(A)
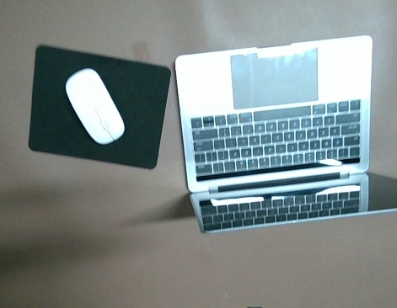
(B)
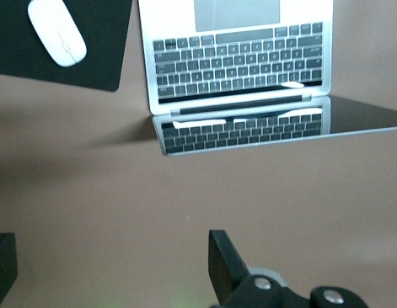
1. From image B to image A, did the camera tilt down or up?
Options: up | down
up
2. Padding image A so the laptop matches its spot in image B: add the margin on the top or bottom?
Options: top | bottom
bottom
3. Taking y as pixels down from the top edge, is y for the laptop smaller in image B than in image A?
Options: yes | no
yes
